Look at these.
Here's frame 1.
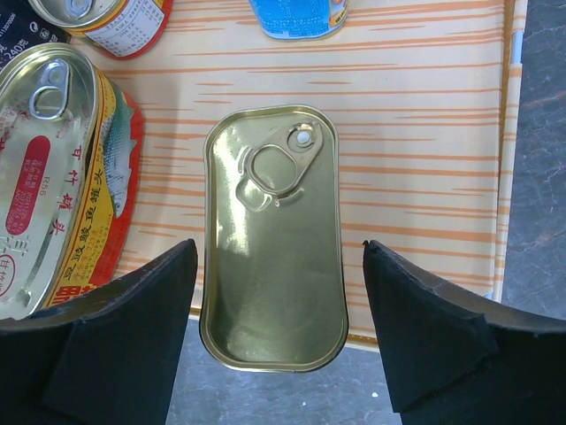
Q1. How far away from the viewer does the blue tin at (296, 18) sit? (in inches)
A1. 6.8

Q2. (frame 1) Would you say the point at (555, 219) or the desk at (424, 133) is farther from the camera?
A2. point at (555, 219)

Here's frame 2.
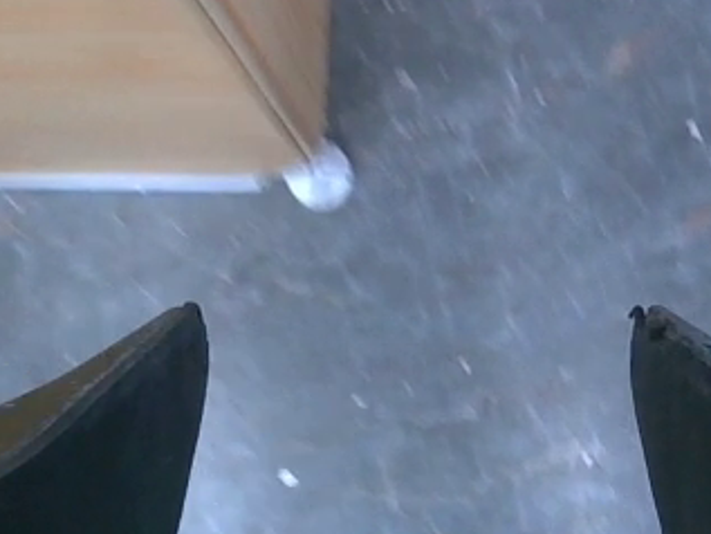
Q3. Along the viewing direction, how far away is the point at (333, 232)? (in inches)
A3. 19.1

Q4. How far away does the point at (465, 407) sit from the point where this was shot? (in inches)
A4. 18.3

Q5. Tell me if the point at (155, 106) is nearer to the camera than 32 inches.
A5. Yep.

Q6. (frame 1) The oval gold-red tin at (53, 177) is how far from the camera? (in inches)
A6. 6.5

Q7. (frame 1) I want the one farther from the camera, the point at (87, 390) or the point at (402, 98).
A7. point at (402, 98)

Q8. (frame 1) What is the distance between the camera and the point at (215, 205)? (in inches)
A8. 6.5

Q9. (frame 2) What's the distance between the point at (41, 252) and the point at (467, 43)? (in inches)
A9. 10.5

